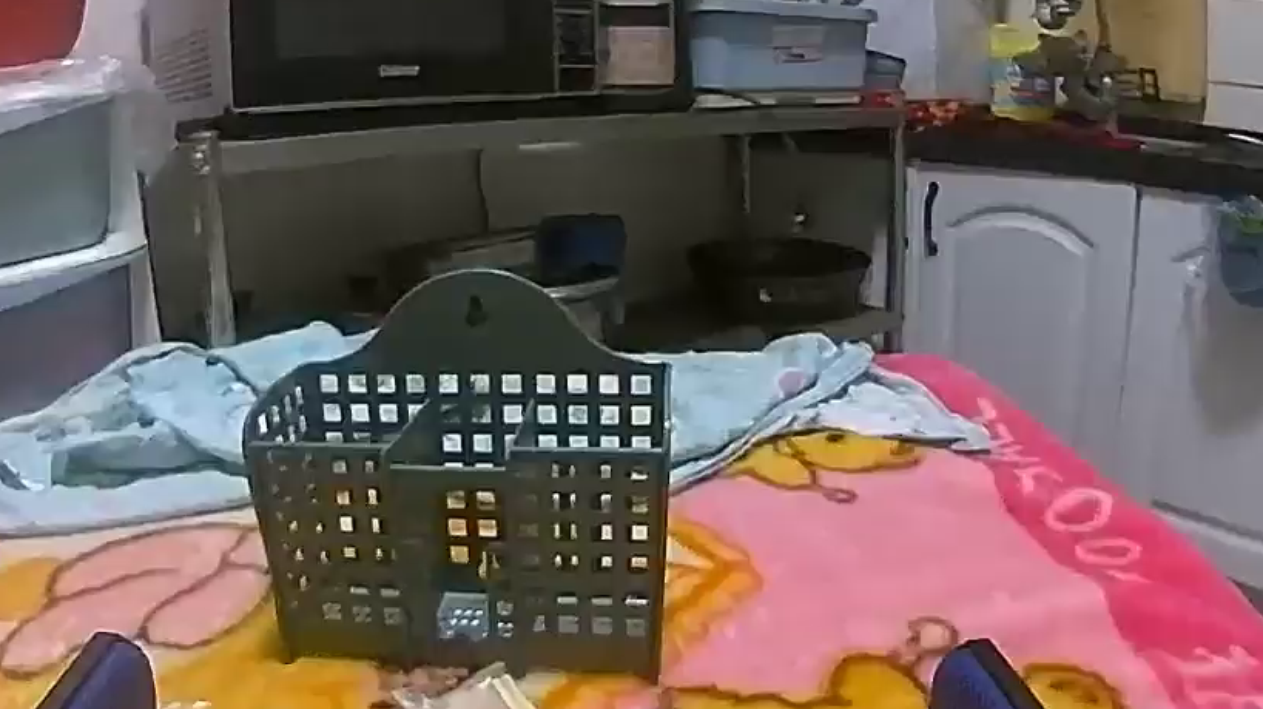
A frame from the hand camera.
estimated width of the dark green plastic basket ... 174 mm
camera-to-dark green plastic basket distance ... 373 mm
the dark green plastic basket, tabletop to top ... 142 mm
